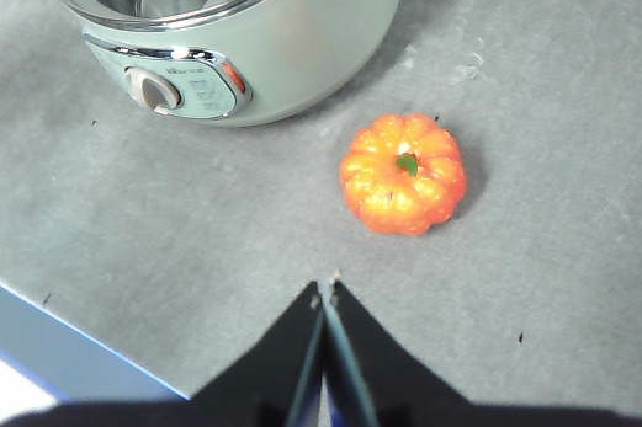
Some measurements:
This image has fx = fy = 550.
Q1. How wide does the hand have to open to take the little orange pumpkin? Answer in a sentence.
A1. The real-world width of the little orange pumpkin is close to 79 mm.

